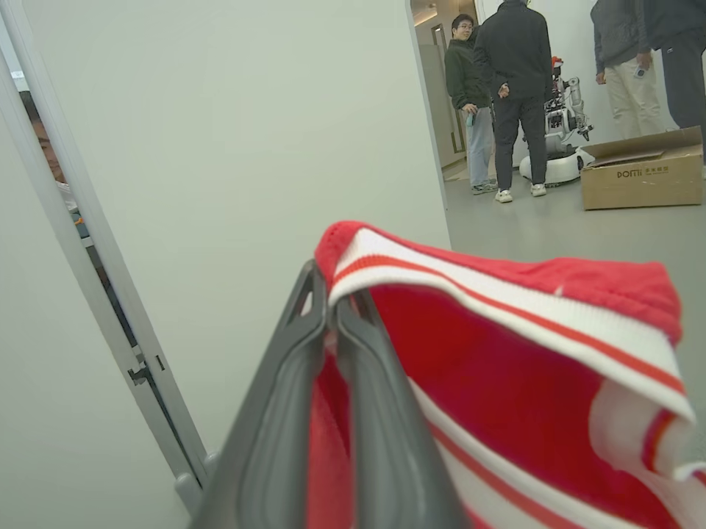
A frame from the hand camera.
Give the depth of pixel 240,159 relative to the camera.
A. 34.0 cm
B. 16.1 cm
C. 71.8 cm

C.

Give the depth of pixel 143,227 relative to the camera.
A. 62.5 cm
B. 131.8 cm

A.

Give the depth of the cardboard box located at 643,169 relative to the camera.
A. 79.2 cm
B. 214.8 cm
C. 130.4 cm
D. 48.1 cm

B.

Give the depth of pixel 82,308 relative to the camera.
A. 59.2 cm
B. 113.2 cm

A.

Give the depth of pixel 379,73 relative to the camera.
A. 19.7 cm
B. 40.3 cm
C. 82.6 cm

C.

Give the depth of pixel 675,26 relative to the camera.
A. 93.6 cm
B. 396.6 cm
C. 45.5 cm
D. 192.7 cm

D.

